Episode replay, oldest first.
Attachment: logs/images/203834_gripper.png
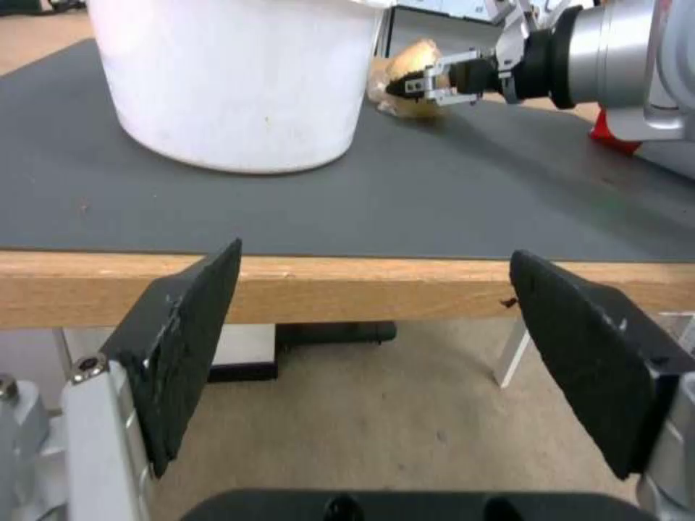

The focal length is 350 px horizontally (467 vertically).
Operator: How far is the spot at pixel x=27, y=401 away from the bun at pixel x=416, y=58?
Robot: 16.3 inches
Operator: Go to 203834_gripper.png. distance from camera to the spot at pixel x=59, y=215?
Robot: 7.8 inches
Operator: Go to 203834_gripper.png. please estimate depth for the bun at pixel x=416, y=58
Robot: 15.9 inches
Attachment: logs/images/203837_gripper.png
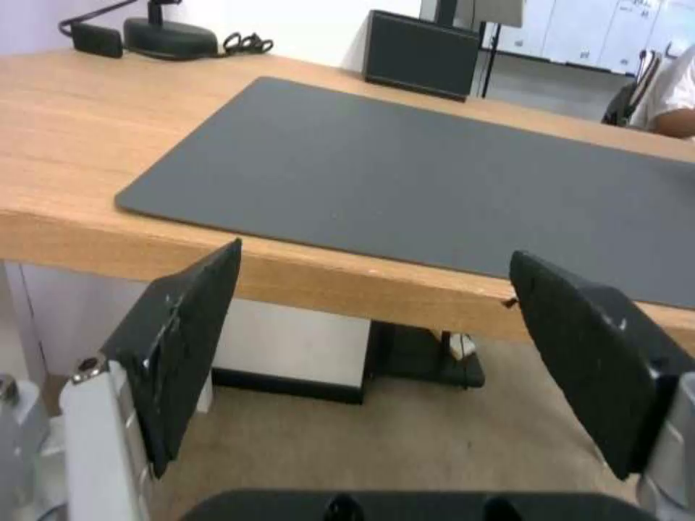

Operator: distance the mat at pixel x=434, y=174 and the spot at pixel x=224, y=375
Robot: 39.4 inches
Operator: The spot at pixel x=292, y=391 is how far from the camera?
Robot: 46.2 inches
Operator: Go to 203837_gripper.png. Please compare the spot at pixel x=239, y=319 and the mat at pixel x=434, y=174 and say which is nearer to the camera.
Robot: the mat at pixel x=434, y=174
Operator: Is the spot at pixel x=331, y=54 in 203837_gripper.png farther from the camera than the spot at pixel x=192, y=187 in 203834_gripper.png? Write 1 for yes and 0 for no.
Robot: 1
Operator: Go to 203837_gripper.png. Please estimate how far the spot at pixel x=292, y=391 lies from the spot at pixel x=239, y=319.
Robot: 10.1 inches
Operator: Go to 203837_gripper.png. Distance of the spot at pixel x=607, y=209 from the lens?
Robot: 14.0 inches
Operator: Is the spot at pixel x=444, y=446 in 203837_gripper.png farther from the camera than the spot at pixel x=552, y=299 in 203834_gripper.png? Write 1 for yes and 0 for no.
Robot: 1
